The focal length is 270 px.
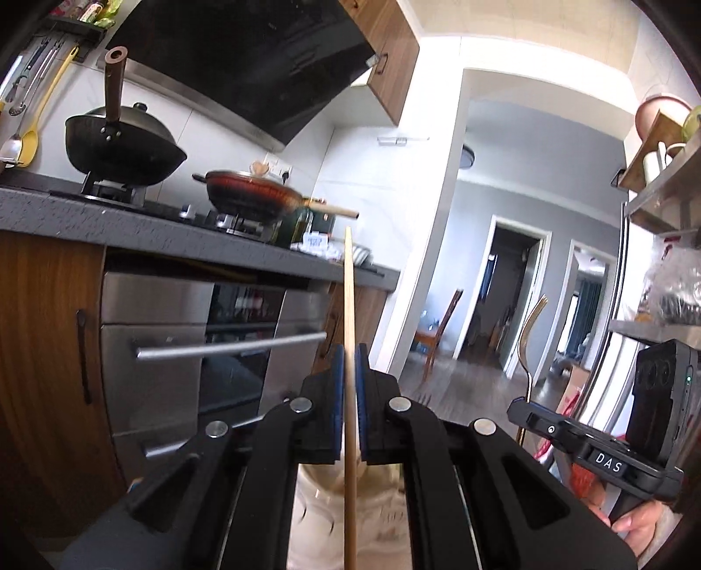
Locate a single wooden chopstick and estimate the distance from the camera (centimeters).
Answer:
[348,298], 14.9 centimeters

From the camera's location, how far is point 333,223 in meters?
1.30

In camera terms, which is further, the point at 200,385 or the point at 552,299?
the point at 552,299

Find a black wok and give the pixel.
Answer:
(123,145)

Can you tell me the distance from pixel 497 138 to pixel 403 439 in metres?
3.28

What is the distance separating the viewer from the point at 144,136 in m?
0.34

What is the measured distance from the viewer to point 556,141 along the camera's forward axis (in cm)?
180.5

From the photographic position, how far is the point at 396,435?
7.3cm

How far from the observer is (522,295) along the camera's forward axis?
3679 mm

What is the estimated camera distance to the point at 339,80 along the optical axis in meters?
0.87

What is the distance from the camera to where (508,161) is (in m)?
2.68

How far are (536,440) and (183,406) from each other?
87.28 inches

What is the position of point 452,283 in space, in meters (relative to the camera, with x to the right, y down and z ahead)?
(1.441, -0.063, 3.515)

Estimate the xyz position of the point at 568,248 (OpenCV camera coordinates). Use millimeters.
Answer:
(3024, -536, 2746)

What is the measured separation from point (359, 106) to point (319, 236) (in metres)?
0.71

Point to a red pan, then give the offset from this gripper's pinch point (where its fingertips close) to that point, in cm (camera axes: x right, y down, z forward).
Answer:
[254, 193], offset (-25.0, -28.9, 54.0)

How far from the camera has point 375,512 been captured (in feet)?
0.51

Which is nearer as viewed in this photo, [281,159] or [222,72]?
[222,72]

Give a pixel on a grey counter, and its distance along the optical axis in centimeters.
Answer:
(184,237), 33.1 centimeters

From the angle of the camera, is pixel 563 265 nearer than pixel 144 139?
No

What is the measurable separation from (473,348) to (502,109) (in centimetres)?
384.4
